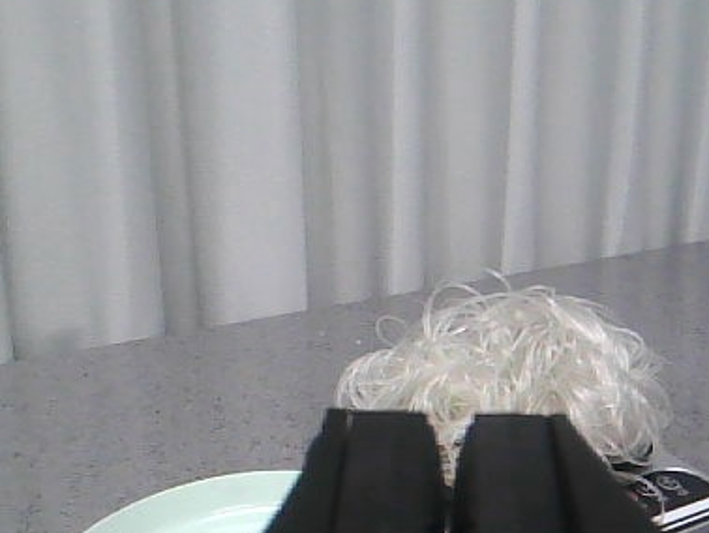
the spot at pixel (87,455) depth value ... 57.5 cm
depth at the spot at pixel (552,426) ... 11.2 cm
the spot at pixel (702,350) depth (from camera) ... 71.0 cm
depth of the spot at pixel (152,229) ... 76.4 cm
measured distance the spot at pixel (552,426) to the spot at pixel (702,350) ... 65.1 cm
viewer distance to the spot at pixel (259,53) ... 76.1 cm
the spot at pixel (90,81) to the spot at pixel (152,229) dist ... 12.5 cm
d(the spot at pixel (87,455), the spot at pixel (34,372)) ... 15.6 cm
